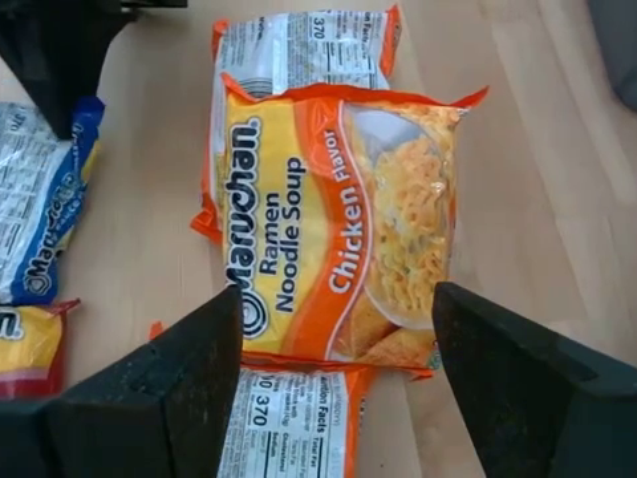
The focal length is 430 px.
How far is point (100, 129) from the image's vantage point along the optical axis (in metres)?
0.275

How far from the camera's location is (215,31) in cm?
25.5

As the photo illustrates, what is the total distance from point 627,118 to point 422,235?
0.523 ft

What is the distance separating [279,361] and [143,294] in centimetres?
9.1

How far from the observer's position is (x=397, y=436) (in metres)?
0.210

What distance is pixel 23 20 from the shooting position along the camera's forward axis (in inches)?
7.89

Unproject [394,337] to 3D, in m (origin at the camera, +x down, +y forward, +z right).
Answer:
(0.044, 0.194, 0.034)

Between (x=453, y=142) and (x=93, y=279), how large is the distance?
20.7 centimetres

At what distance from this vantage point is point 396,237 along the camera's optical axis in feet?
0.610

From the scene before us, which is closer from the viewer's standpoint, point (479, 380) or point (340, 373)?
point (479, 380)

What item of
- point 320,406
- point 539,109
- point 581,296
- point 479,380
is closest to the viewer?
point 479,380

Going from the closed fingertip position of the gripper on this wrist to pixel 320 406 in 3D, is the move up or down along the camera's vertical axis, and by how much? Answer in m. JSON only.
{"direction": "down", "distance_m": 0.053}

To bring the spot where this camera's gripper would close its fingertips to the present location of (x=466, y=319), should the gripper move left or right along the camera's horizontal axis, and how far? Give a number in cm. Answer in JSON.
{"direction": "right", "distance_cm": 2.6}

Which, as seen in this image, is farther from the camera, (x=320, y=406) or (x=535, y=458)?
(x=320, y=406)

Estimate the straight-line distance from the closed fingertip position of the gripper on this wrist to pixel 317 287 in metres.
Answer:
0.081

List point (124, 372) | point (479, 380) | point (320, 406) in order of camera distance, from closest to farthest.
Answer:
point (124, 372)
point (479, 380)
point (320, 406)

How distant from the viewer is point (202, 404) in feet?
0.243

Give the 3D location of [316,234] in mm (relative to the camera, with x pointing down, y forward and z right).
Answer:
(-2, 189, -1)

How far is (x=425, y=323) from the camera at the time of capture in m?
0.192

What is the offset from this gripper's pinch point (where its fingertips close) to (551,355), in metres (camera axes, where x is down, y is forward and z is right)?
(0.000, -0.039, 0.033)

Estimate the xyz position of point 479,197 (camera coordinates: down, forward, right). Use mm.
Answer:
(-23, 244, 89)

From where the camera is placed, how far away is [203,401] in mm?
75

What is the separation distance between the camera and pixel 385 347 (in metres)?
0.195

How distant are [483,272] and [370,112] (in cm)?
10.6

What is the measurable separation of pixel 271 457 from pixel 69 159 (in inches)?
7.53

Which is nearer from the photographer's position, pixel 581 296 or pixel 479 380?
pixel 479 380

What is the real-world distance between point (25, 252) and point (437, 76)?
256 millimetres
